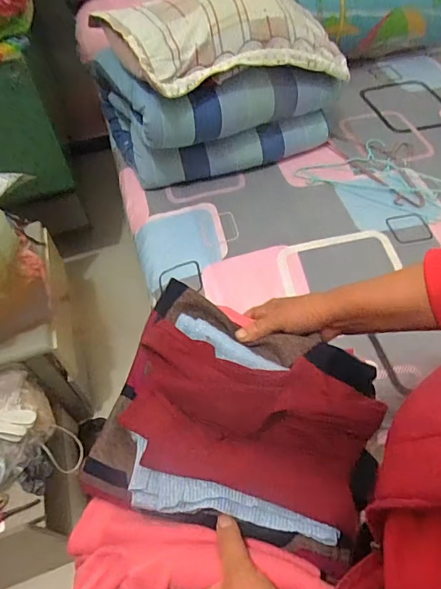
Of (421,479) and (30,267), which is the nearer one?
(421,479)

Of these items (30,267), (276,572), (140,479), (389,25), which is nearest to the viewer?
(276,572)

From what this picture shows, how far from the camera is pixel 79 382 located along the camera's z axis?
1179 mm

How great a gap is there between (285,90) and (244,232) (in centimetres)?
39.3

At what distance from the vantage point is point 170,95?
3.094 feet

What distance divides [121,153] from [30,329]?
0.63 m

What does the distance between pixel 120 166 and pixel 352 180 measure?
2.417 ft

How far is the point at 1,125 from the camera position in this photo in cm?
117.6

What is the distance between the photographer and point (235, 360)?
0.44 metres

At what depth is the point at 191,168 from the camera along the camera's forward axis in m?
1.17

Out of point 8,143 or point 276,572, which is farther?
point 8,143

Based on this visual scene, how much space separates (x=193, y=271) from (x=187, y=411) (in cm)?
61.9

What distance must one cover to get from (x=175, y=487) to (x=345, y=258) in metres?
0.79

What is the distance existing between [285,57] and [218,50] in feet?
0.54

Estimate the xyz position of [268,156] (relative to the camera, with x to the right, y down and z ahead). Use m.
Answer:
(0.149, -0.425, 1.261)

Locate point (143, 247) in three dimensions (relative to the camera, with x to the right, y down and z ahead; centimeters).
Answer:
(-20.2, -12.5, 109.9)

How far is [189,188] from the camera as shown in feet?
3.95

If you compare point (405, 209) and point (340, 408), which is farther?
point (405, 209)

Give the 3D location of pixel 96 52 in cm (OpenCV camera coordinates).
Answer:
(-35.9, -70.2, 117.8)

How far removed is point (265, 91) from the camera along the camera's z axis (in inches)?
41.59

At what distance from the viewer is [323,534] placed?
0.38 m

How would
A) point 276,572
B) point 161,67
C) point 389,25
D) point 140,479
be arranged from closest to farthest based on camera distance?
1. point 276,572
2. point 140,479
3. point 161,67
4. point 389,25

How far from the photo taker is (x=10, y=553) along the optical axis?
3.744 ft
